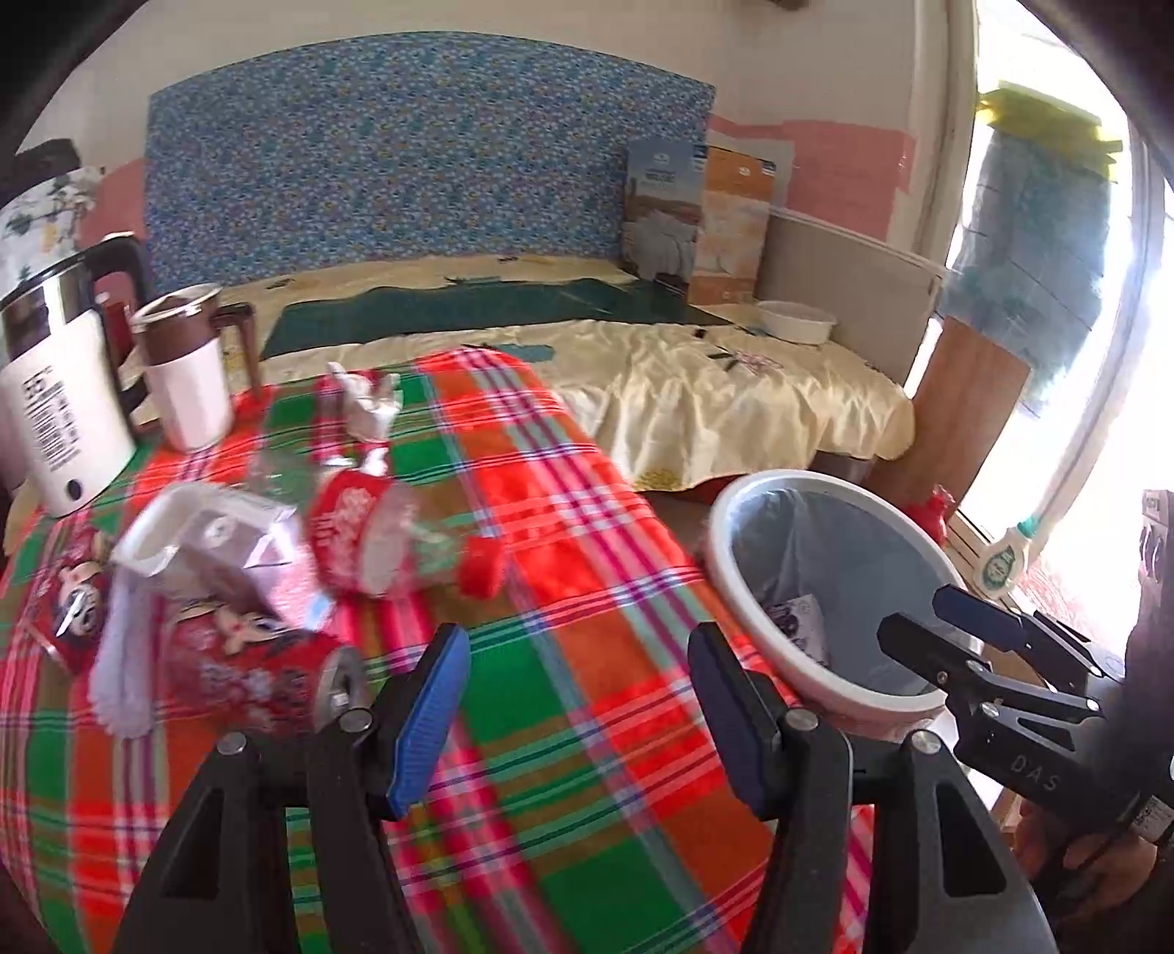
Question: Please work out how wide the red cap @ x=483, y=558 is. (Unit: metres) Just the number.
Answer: 0.021

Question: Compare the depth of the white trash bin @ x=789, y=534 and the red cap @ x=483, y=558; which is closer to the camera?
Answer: red cap

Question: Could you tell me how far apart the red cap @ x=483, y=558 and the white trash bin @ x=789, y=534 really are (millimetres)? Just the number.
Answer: 304

